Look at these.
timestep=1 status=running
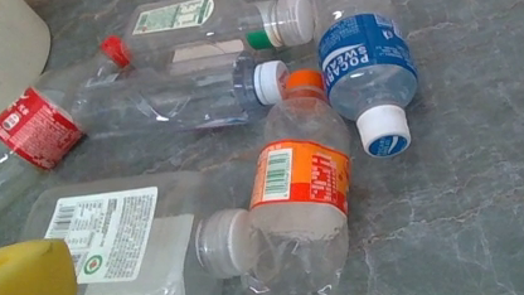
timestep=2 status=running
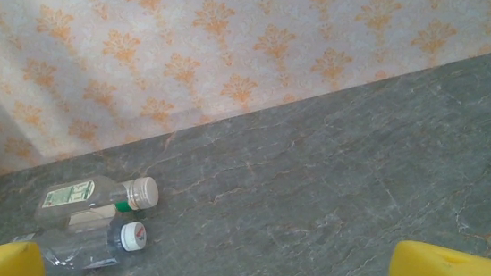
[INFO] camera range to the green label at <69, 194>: 465 mm
